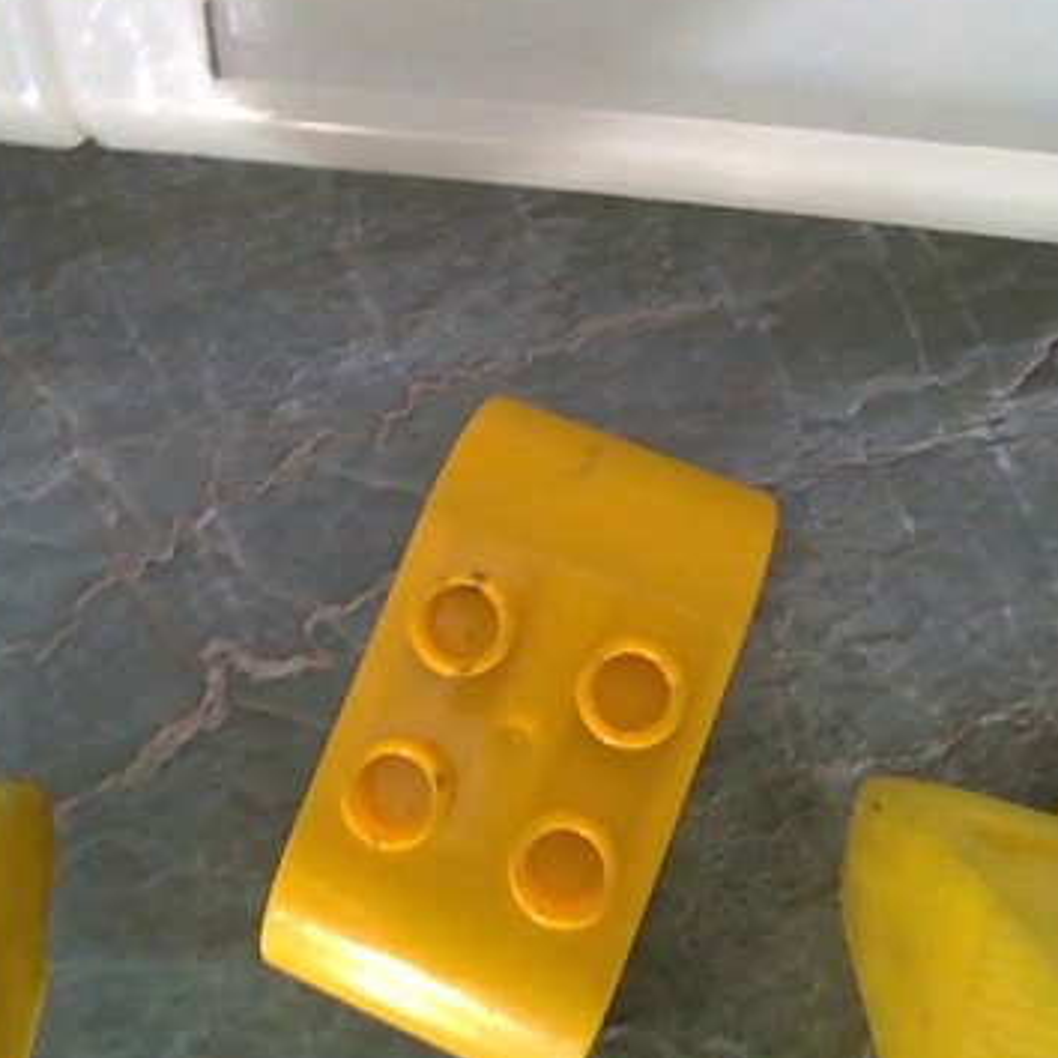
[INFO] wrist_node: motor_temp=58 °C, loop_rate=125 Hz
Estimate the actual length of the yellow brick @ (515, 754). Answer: 5.8 centimetres.
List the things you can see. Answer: Yellow toy brick, grey veined surface, glossy white object, two yellow gripper fingers
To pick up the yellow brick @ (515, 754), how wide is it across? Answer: 3.1 centimetres.
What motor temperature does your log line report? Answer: 58 °C
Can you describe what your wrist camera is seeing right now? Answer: A yellow toy building brick with rounded ends and four hollow studs lies on a dark grey, veined, marble-look surface. Behind it is the edge of a glossy white object, and my yellow gripper fingers show at the lower left and right.
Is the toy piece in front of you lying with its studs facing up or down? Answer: It is lying with its studs facing up.
